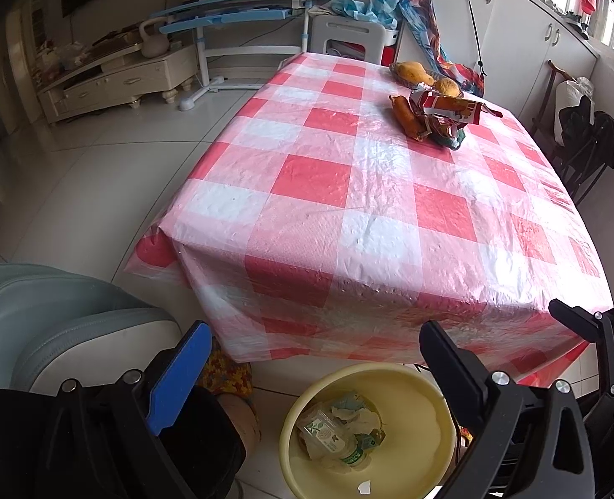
[request] camera to the point near [316, 178] distance pls
[reply] Around 206mm.
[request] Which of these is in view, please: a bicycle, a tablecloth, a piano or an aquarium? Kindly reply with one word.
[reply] Tablecloth
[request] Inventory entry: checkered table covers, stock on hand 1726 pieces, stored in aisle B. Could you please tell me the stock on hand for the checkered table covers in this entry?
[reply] The stock on hand is 1726 pieces.
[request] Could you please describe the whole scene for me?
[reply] A table covered with a shiny red and white checkered cloth stands in a room with a tiled floor, with some packaged items and yellowish-orange objects near its far end. A round, pale yellow bin with some rubbish inside sits on the floor in front of it. Dark gripper parts show along the lower edge, and there are white cabinets and other furniture in the background.
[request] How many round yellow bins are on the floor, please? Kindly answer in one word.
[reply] One
